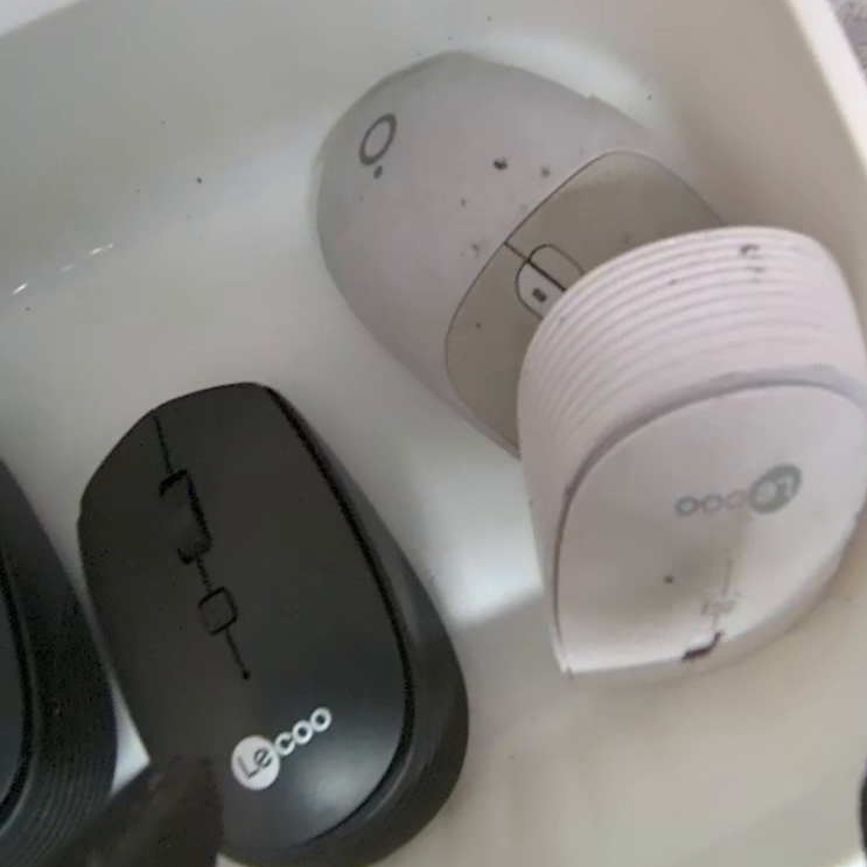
Query: Length of the black mouse located at (284,662) (longest side)?
A) 0.143 m
B) 0.215 m
C) 0.323 m
D) 0.095 m
Result: D)
Query: What distance is the white mouse located at (494,181) from the camera at?
A) 0.143 m
B) 0.293 m
Result: A)
Query: How far would I have to move to get from the black mouse located at (284,662) to the white mouse located at (494,181) in a straight line?
A) 0.159 m
B) 0.093 m
C) 0.274 m
D) 0.054 m
Result: B)
Query: Checking: how far is the black mouse located at (284,662) from my camera right now?
A) 0.305 m
B) 0.148 m
Result: B)
